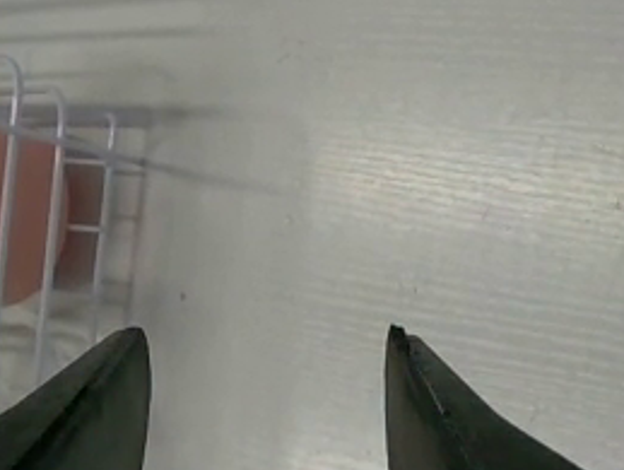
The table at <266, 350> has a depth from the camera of 15 in.
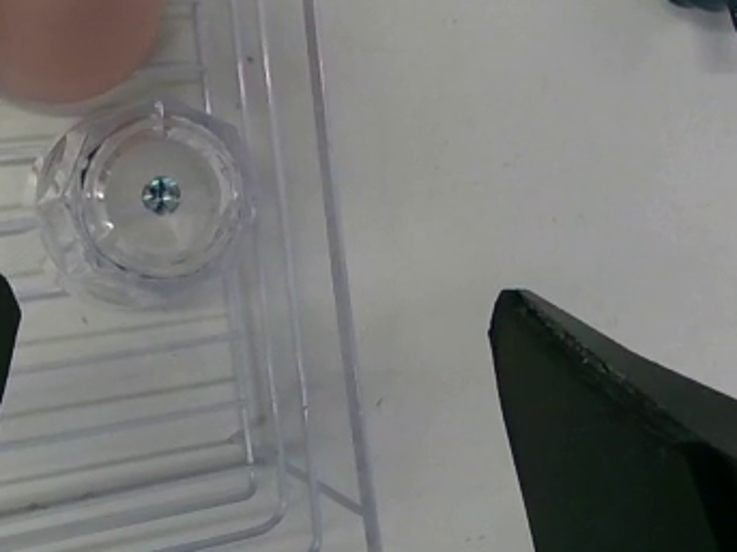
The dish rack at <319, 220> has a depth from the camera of 16 in.
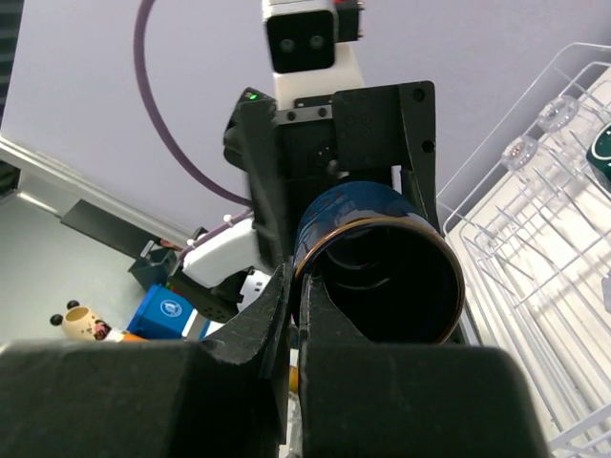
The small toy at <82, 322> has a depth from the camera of 96 in.
